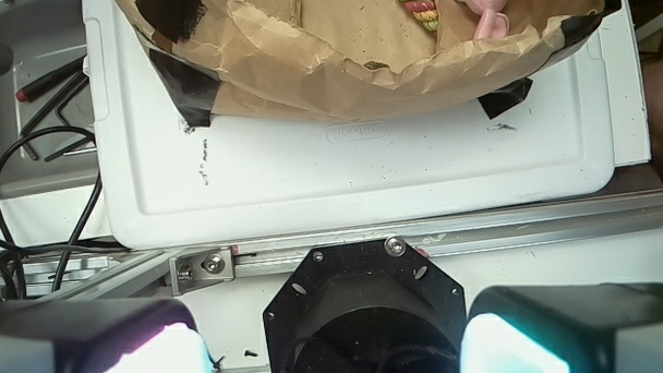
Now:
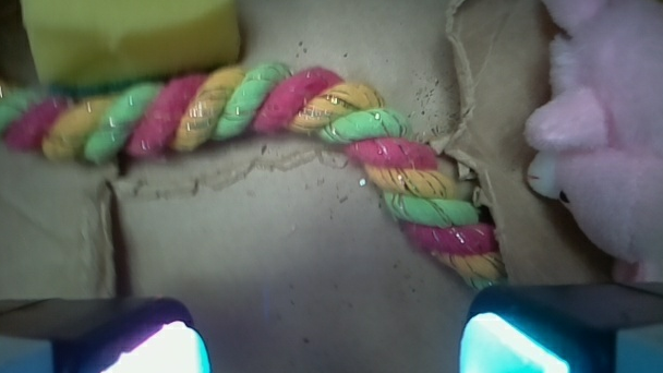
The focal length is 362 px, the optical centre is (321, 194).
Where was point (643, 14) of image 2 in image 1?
out of view
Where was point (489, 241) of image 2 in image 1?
[434, 6]
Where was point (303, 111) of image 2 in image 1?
out of view
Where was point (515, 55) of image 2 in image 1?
out of view
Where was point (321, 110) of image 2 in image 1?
out of view
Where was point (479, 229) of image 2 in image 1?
[431, 2]
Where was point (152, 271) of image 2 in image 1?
[309, 16]
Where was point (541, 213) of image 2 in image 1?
[458, 9]
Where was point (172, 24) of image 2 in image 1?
out of view
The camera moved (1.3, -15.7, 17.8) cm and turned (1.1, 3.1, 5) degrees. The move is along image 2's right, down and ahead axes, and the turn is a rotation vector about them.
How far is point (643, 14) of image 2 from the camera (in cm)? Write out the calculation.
Same point in image 1: out of view, so can't triangulate
Depth: about 7.4 cm
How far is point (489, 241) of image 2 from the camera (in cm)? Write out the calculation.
Same point in image 1: (434, 6)
Lens distortion: small
Corrected for the turn = (434, 6) rotated by (-1.1, -3.1, -5) degrees = (396, 9)
Parallax in y = 9 - 241 = -232 px
Pixels from centre = 9 - 194 = -185 px
Depth = (focal length * move down - pixels from centre * move ahead) / parallax = (362 * (-15.7) - (-185) * 17.8) / (-232) = (-5683.4 - (-3293)) / (-232) = -2390.4 / (-232) = 10.3 cm
